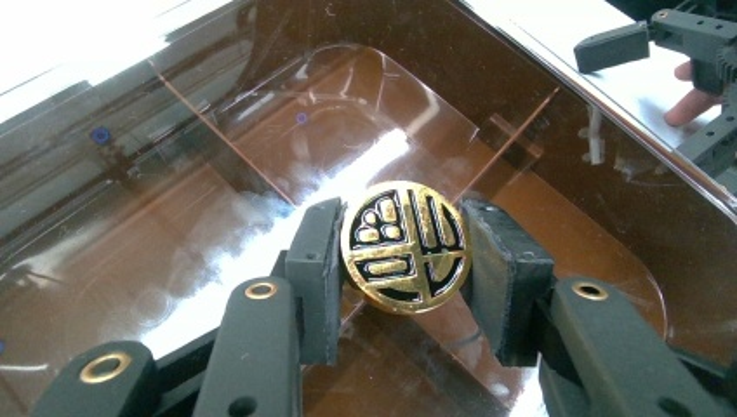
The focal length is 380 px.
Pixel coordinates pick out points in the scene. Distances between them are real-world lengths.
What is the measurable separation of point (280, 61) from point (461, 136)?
11.1 centimetres

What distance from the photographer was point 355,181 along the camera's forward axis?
0.647 feet

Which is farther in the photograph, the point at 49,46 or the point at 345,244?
the point at 49,46

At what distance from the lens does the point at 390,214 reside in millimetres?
96

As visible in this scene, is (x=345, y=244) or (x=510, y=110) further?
(x=510, y=110)

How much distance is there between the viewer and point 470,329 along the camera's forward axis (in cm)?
17.6

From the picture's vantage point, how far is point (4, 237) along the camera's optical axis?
0.510 ft

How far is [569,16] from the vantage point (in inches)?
10.88

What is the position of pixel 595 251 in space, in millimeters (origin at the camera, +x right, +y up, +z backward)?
(121, -23, -200)

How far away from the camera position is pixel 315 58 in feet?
0.735

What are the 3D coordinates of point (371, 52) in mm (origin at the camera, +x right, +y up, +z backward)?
(1, 96, -232)

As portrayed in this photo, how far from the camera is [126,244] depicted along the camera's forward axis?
16.9cm

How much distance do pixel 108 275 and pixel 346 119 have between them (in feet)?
0.450

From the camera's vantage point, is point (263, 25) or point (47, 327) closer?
point (47, 327)

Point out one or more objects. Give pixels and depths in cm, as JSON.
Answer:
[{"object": "round black-and-gold patterned token", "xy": [405, 245], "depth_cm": 9.3}]

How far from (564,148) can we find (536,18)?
13.6 centimetres

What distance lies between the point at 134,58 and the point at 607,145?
0.208 meters

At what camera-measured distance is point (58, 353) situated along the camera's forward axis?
5.91 inches
